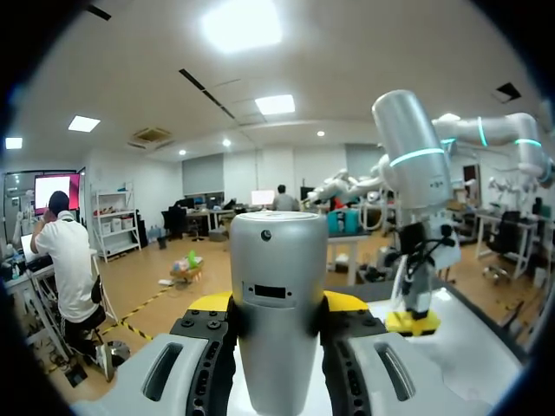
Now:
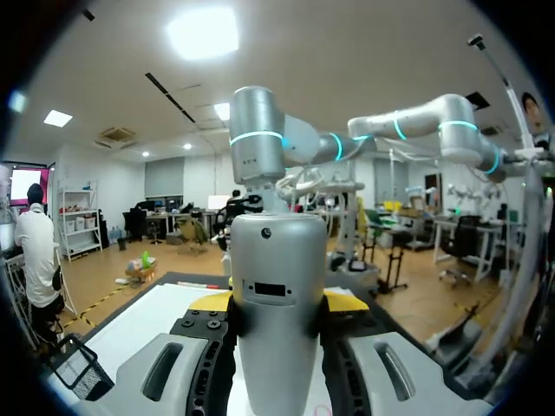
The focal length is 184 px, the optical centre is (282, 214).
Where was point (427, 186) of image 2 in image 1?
[466, 178]
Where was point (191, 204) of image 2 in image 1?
[233, 201]
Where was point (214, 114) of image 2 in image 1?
[255, 109]
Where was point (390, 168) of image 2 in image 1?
hidden
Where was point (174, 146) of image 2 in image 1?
[213, 143]
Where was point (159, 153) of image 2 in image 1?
[197, 151]
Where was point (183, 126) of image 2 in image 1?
[222, 123]
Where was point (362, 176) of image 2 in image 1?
hidden
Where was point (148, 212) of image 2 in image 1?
[188, 210]
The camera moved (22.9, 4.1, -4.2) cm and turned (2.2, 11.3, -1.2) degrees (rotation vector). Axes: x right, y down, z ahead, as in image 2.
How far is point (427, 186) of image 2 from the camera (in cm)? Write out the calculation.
In image 1: (466, 178)
Lens distortion: too large to triangulate
Depth by eye: about 405.5 cm
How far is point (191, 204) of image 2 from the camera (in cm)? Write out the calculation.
In image 1: (233, 201)
Lens distortion: too large to triangulate
Depth by eye: about 447.0 cm
